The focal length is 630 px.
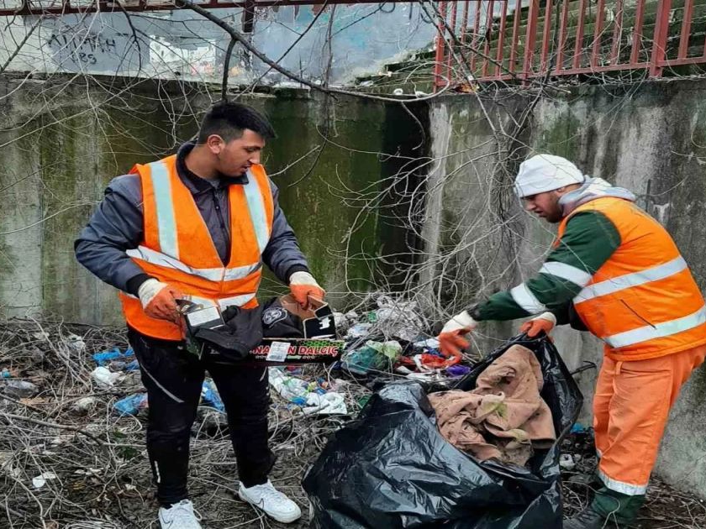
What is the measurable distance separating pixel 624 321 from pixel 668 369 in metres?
0.24

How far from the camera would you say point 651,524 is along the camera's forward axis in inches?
108

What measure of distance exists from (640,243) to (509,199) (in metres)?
1.72

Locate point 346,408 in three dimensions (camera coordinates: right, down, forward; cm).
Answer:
(-4, 83, 365)

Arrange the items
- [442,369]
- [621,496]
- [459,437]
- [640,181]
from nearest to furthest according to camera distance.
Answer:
[459,437], [621,496], [640,181], [442,369]

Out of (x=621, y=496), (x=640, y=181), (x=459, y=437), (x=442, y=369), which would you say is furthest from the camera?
(x=442, y=369)

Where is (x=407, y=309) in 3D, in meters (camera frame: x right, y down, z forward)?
(0.39, 0.33, 4.60)

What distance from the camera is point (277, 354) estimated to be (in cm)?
225

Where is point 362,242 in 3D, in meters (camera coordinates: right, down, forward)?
(0.08, -0.18, 5.23)

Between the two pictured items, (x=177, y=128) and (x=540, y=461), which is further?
(x=177, y=128)

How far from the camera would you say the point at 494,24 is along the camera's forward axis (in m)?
4.72

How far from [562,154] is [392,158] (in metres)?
1.87

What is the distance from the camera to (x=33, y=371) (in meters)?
4.10

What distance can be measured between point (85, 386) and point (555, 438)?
2.83 m

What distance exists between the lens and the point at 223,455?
3172mm

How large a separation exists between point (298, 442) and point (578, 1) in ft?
11.9

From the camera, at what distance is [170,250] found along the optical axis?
2.22 meters

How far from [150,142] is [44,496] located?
273cm

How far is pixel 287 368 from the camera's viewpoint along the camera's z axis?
4200 millimetres

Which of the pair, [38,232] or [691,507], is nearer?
[691,507]

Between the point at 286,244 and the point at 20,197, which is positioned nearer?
the point at 286,244

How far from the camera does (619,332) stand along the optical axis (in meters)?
2.40

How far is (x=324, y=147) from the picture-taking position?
5.04 meters
